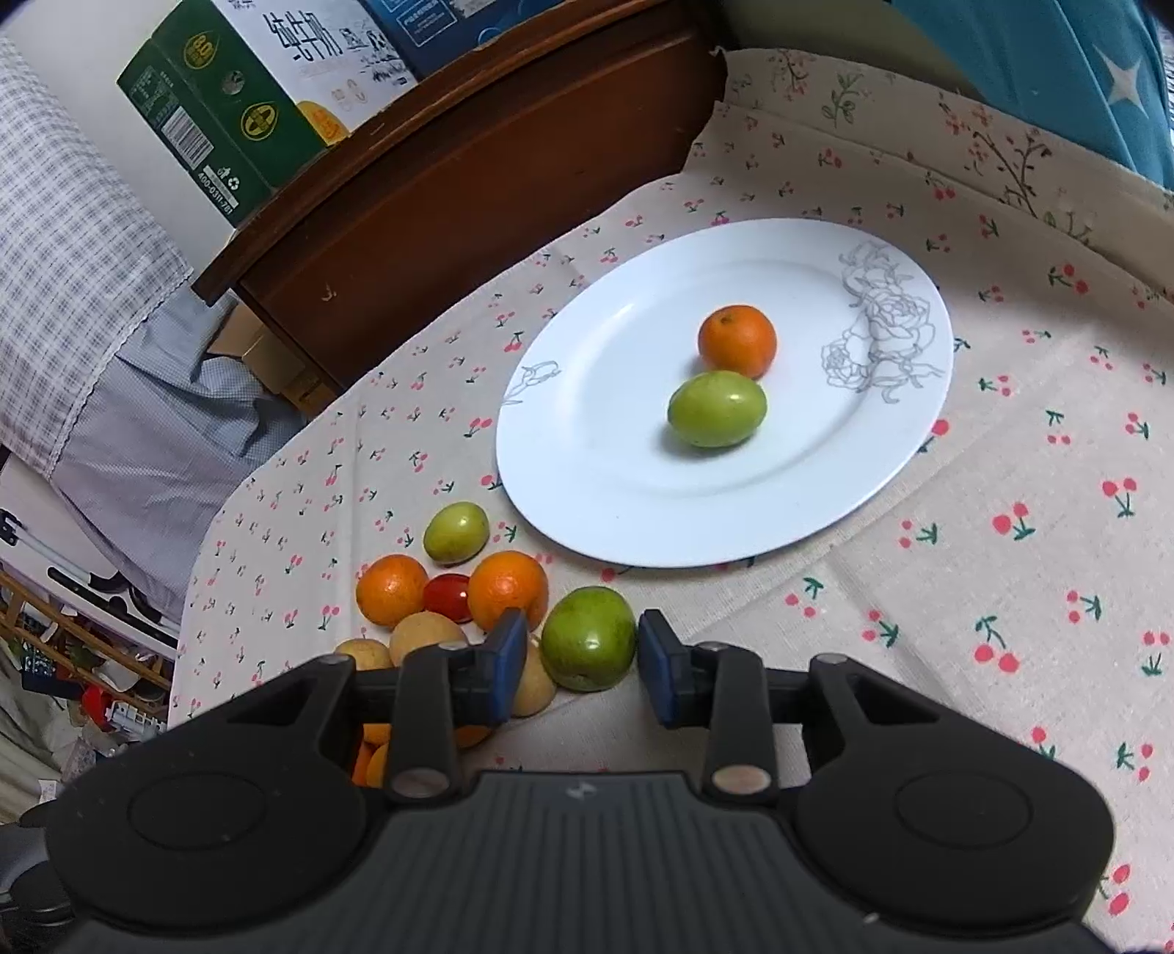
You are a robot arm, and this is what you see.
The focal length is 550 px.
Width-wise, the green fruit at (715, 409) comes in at 1.4 inches.
